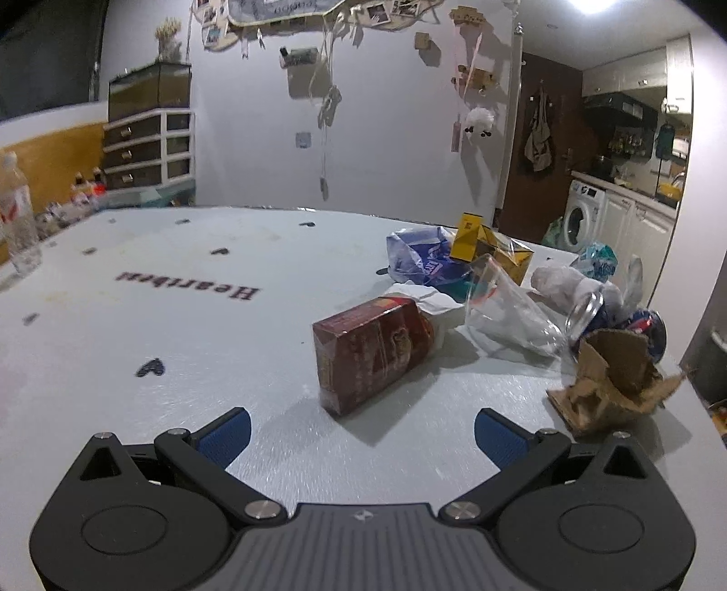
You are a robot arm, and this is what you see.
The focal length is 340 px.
Estimate the camera's range to the red box at (373, 357). Answer in a sentence.
Seen from the camera, the red box at (373, 357) lies at a depth of 216 mm.

What distance is there between the red box at (373, 357) and the surface at (531, 328)? Answer in a sentence.
The direct distance between the red box at (373, 357) and the surface at (531, 328) works out to 153 mm.

If you measured from the camera, how much farther would the surface at (609, 198) be than the surface at (249, 285)? Answer in a sentence.
The surface at (609, 198) is farther from the camera than the surface at (249, 285) by 1452 mm.

Is it the surface at (531, 328) or the surface at (304, 217) that's farther from the camera? Answer in a sentence.
Between the surface at (531, 328) and the surface at (304, 217), the more distant from the lens is the surface at (304, 217).

Which sits further from the lens, the surface at (132, 471) or the surface at (214, 137)? Answer in a sentence.
Of the surface at (214, 137) and the surface at (132, 471), the one sitting further away is the surface at (214, 137).

What is the true 3D distance from the surface at (214, 137) to the surface at (609, 198)? Answer in a sentence.
distance from the surface at (214, 137) to the surface at (609, 198) is roughly 2454 mm

How far would I have to move to get from the surface at (249, 285) to the surface at (132, 471) in a straight line? Answer in a sentence.
Measured point to point, the surface at (249, 285) and the surface at (132, 471) are 318 mm apart.

